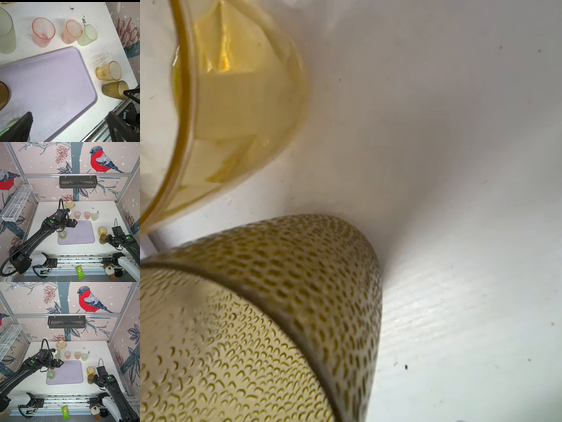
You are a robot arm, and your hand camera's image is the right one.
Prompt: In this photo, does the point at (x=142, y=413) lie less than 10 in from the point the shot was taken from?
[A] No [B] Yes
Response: [B]

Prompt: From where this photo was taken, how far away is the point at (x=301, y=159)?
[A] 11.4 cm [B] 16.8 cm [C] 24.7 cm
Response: [B]

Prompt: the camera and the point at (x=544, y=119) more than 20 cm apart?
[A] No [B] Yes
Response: [A]

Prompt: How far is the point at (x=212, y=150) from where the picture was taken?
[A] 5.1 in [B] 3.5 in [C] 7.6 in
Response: [B]

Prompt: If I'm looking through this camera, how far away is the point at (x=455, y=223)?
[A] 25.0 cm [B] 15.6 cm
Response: [B]

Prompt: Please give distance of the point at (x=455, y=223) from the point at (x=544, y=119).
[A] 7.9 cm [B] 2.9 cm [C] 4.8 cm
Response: [C]

